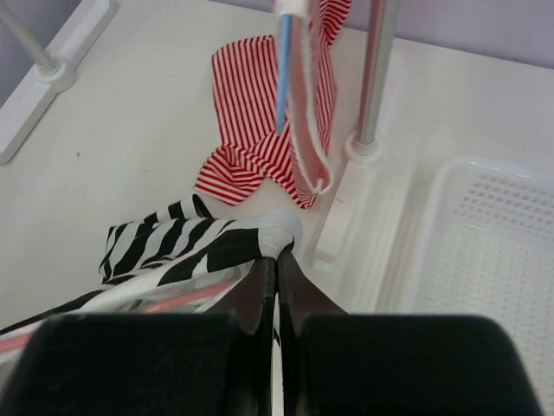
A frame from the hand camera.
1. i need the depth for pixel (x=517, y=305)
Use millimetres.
About 406 millimetres.
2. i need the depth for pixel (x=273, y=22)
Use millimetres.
About 603 millimetres.
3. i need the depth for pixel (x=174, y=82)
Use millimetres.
About 573 millimetres.
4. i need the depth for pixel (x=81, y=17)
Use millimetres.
About 625 millimetres.
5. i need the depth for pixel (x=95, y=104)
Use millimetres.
About 571 millimetres.
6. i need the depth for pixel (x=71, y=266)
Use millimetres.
About 473 millimetres.
